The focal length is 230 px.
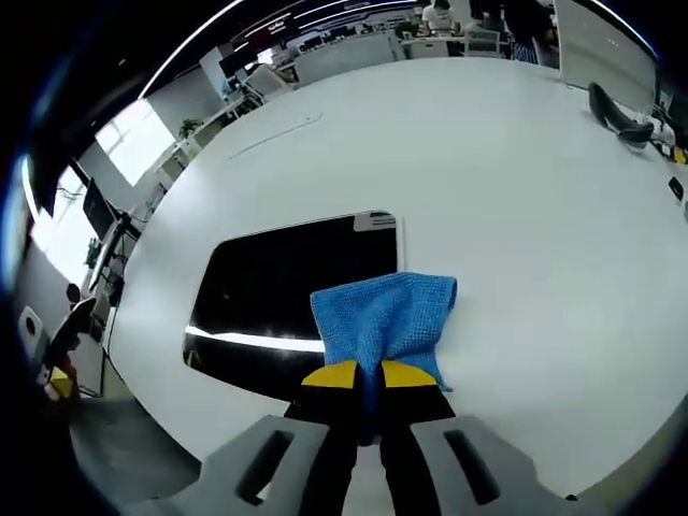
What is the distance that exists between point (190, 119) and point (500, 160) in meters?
5.690

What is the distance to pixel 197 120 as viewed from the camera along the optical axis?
334.7cm

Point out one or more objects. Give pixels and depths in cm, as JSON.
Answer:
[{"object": "cloth", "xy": [387, 317], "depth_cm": 11.0}, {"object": "table", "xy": [516, 182], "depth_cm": 17.8}]

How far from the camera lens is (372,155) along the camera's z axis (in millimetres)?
259

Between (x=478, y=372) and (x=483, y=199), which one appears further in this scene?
(x=483, y=199)

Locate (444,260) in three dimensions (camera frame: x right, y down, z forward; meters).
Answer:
(0.065, -0.001, 0.161)

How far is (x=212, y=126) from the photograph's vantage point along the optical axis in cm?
310.5

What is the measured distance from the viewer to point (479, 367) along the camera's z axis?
0.383ft

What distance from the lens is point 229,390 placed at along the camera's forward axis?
15.3 cm

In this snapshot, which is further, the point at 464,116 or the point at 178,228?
the point at 178,228

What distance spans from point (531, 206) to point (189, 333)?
37.6cm

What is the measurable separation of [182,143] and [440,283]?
4917 millimetres

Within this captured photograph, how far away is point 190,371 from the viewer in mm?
173

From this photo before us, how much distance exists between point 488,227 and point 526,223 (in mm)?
39

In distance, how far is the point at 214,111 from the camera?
3505 mm

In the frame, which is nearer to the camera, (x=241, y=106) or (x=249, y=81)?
(x=249, y=81)

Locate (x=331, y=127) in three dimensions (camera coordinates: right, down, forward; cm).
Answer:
(-4.6, -23.6, 34.6)

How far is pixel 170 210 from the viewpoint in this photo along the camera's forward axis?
0.462 m
